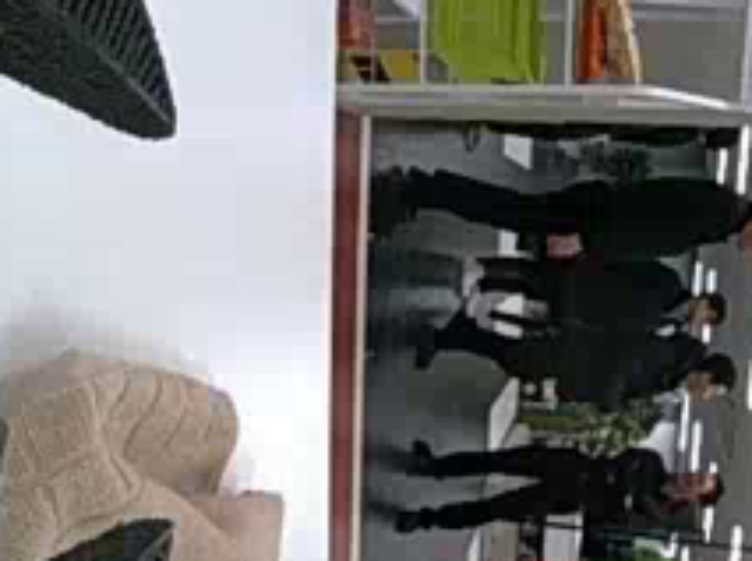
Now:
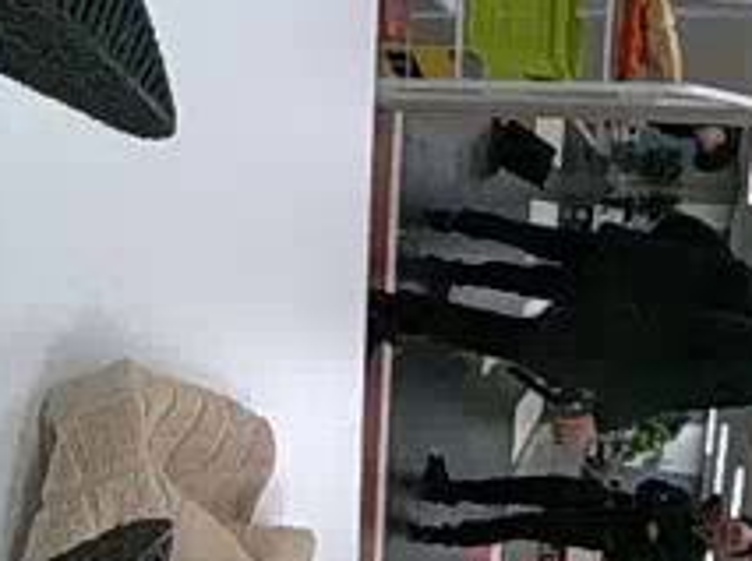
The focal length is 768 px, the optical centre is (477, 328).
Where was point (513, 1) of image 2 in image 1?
[474, 5]
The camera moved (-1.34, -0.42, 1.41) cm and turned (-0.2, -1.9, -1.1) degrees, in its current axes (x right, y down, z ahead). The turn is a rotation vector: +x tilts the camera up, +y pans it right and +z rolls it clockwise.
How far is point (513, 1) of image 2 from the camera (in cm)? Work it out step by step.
In image 1: (474, 5)
Lens distortion: small
Corrected for the turn = (474, 5) rotated by (0.2, 1.9, 1.1) degrees = (506, 2)
Parallax in x = 506 - 513 = -7 px, too small to triangulate
Estimated depth ≈ 139.4 cm
